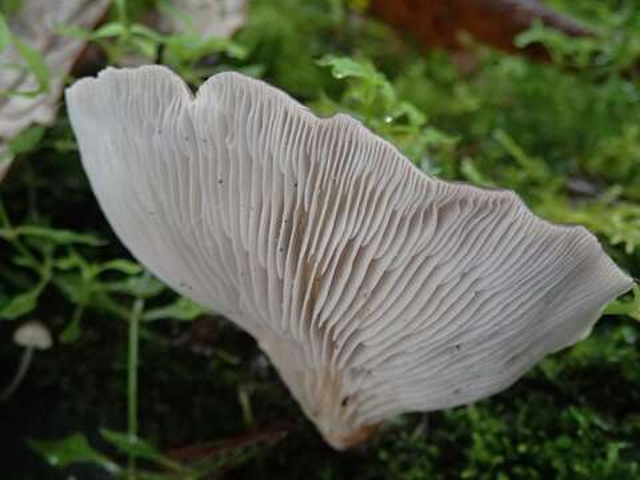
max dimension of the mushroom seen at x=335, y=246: 2 inches
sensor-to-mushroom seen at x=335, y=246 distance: 5 inches
